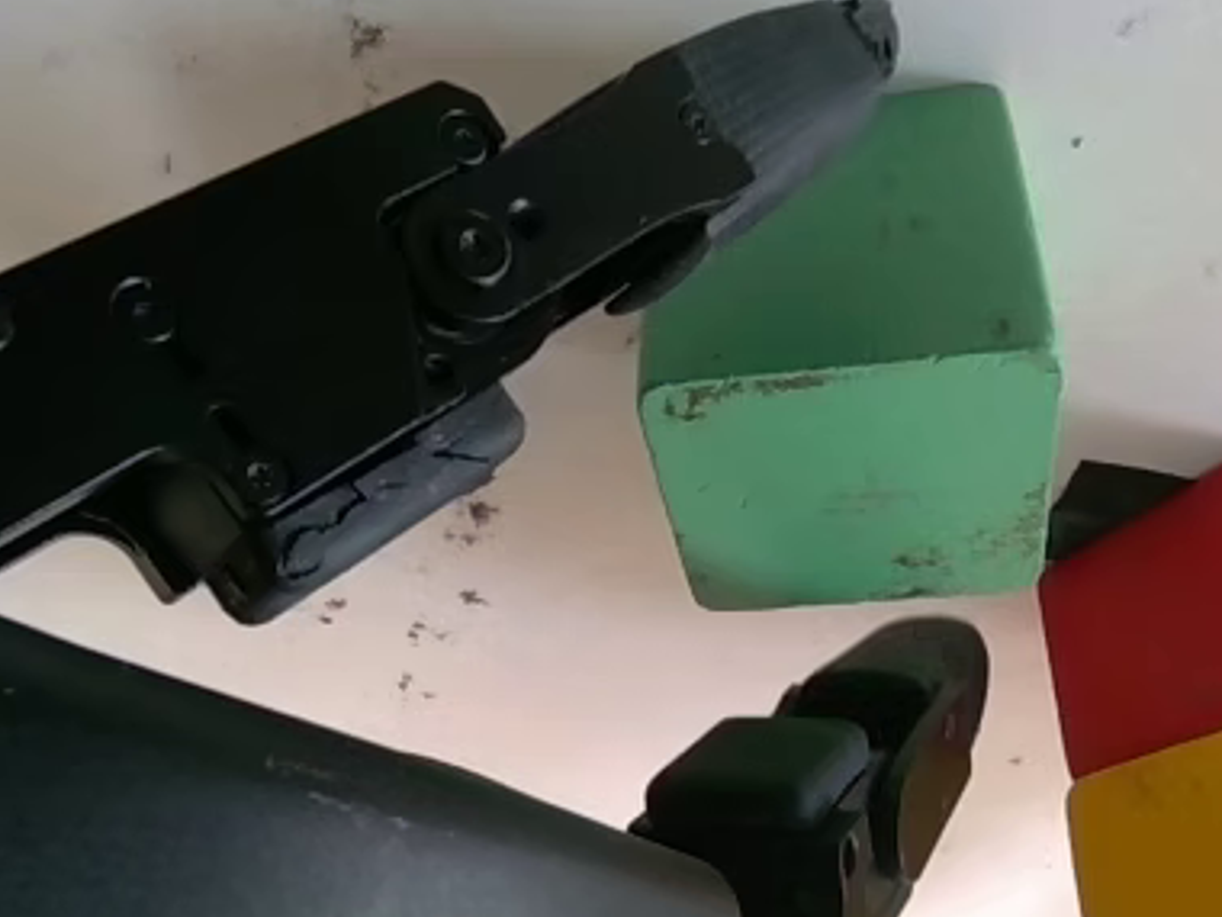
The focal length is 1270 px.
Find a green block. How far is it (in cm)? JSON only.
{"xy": [850, 365], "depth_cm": 14.1}
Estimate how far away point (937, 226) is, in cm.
15.1
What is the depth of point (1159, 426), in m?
0.216
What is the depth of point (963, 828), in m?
0.351
